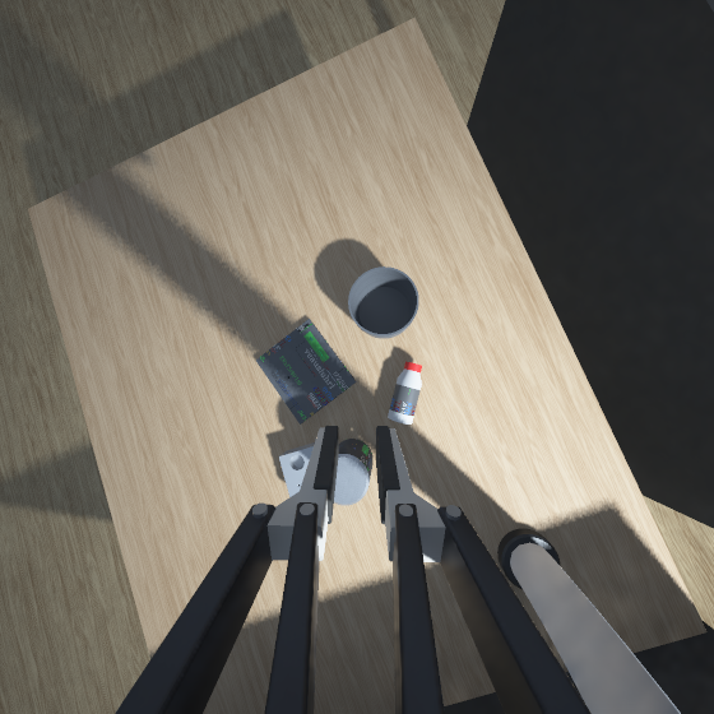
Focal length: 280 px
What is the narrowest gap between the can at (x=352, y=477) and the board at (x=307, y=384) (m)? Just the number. 0.071
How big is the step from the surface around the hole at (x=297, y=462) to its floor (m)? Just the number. 0.014
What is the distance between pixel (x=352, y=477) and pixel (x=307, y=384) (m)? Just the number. 0.190
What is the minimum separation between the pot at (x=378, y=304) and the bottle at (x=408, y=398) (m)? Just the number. 0.048
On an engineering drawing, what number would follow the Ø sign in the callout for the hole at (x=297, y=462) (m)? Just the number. 0.026
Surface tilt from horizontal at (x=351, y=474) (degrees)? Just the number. 0
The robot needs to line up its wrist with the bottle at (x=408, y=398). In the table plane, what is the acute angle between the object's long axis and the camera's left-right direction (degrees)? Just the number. 75
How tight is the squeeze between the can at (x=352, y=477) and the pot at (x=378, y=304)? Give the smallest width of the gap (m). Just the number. 0.183
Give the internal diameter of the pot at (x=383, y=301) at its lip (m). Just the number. 0.106
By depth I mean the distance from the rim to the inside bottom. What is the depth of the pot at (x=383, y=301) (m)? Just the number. 0.074
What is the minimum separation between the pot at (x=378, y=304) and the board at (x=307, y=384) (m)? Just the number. 0.068
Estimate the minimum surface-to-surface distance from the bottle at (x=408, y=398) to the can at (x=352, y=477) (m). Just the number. 0.064
